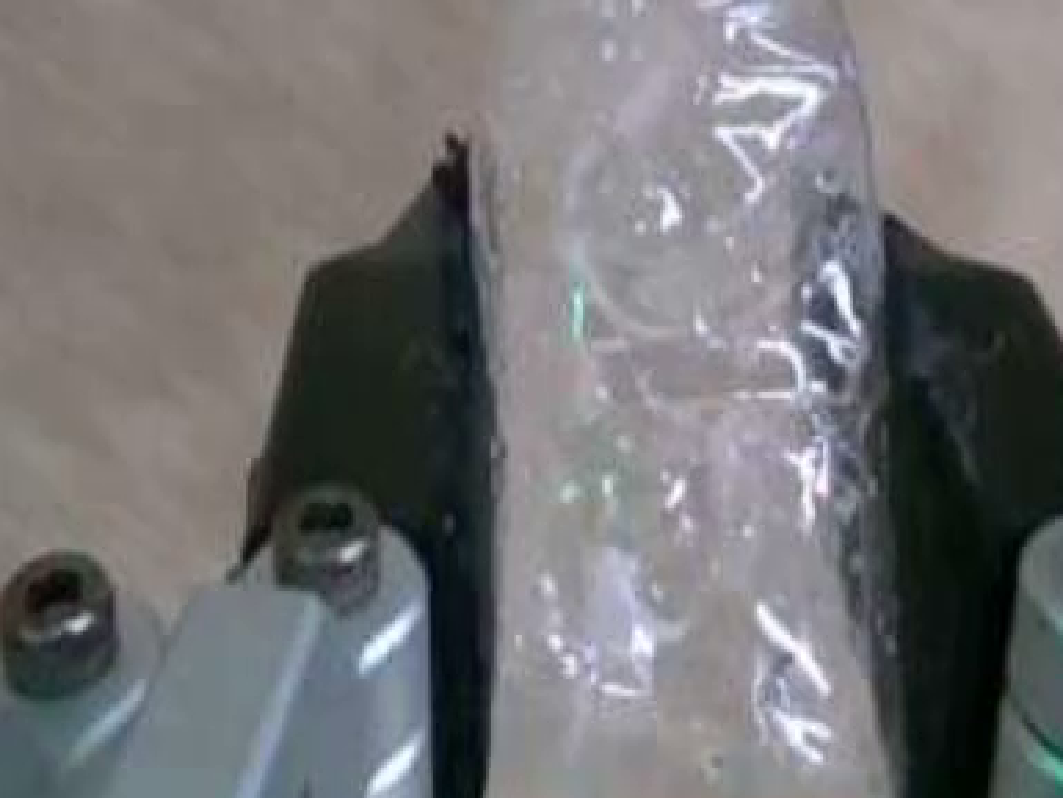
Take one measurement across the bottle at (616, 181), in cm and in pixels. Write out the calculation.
Actual size: about 3.2 cm
Edge pixels: (477, 184), (872, 176)
Size in the image = sqrt((872 - 477)^2 + (184 - 176)^2) = 395 px
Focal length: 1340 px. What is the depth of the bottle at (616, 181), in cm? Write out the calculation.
Depth = focal length * actual size / size in the image = 1340 * 3.2 / 395 = 10.9 cm
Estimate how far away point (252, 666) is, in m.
0.073
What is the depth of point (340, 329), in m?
0.106
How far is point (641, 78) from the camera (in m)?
0.103
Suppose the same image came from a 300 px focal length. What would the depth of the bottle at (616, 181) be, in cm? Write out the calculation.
Depth = focal length * actual size / size in the image = 300 * 3.2 / 395 = 2.4 cm
